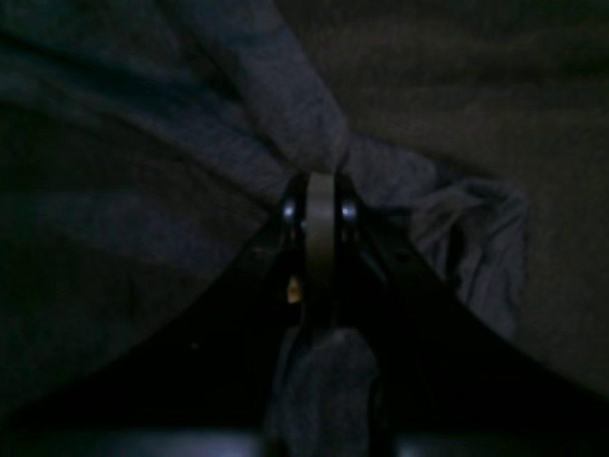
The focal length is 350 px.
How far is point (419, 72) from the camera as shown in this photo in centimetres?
13.5

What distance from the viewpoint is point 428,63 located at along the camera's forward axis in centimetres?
13.4

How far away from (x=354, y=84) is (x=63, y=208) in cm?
13.0

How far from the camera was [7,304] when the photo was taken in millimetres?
160

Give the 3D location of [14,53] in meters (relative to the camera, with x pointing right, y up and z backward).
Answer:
(-0.104, 0.063, -0.130)

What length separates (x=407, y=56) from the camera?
0.13m

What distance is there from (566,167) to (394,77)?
83 millimetres

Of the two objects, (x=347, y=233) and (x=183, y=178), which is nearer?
(x=347, y=233)

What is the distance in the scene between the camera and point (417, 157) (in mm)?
140

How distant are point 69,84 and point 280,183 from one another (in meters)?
0.08

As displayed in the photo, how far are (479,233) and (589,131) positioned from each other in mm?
62

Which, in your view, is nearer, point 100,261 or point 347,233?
point 347,233

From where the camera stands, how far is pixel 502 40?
131 mm

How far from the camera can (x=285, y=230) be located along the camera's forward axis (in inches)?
3.62

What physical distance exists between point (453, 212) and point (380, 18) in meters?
0.08

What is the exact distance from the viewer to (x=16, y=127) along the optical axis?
0.14m

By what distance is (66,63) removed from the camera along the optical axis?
5.17 inches

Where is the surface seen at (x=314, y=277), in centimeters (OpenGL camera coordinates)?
(0.3, -1.4, -9.7)

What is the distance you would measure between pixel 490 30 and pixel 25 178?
19.5 centimetres

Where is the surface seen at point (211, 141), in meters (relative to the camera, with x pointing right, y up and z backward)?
(-0.034, 0.032, -0.132)
